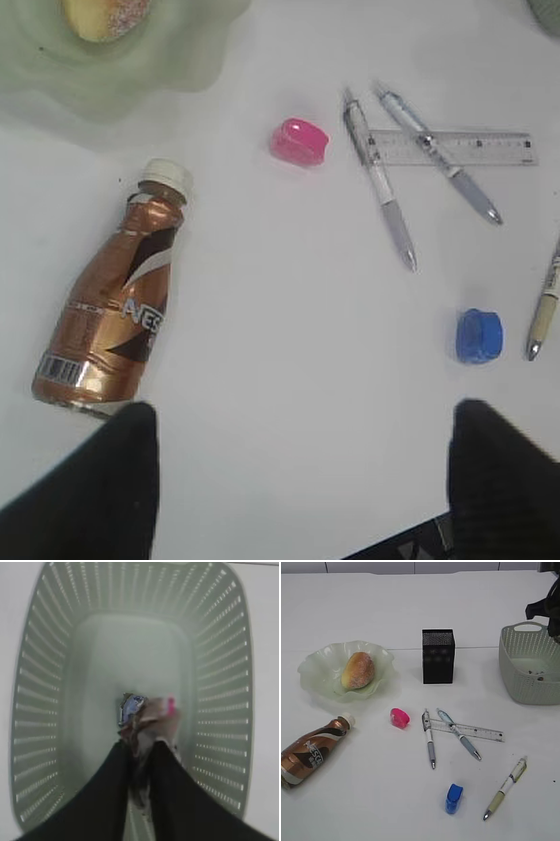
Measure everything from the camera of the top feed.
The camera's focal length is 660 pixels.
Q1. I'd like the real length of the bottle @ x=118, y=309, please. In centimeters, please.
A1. 15.3 centimeters end to end.

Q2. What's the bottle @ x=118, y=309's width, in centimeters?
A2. Best guess: 5.4 centimeters.

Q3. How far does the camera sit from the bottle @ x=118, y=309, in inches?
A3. About 15.3 inches.

